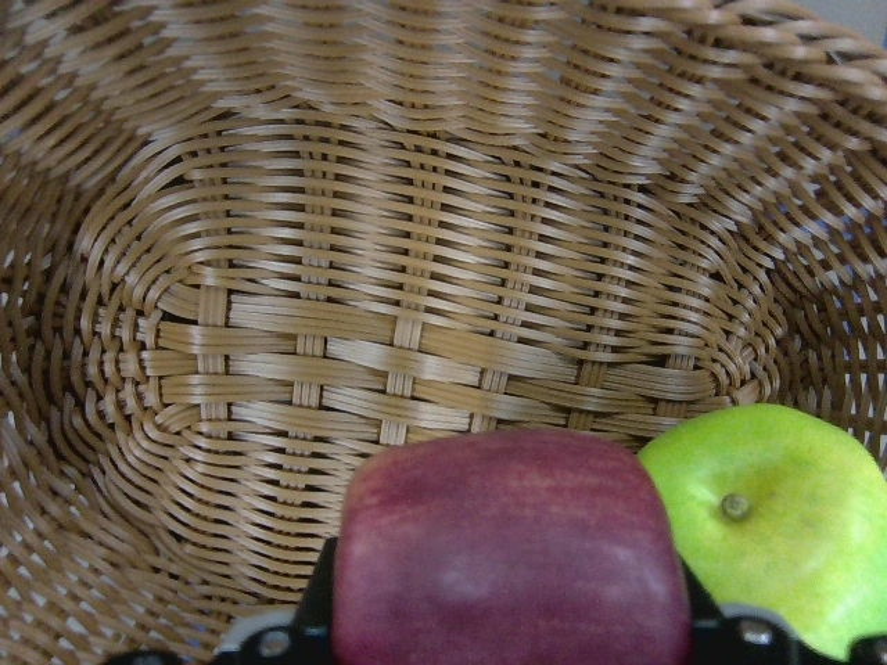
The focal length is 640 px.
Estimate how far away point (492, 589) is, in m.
0.131
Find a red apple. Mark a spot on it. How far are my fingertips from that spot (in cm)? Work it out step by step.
Where the fingertips would meet: pixel (493, 564), depth ≈ 16.0 cm
Red apple: pixel (509, 547), depth ≈ 13.2 cm
Forward = object depth - fingertip depth = 13.2 - 16.0 = -2.8 cm
Right of the fingertips ≈ 0.1 cm
Down from the fingertips ≈ -1.3 cm
Distance = sqrt(forward^2 + right^2 + down^2) = sqrt((-2.8)^2 + 0.1^2 + (-1.3)^2) = 3.1 cm
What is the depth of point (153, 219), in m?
0.204
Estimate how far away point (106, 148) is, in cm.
19.1
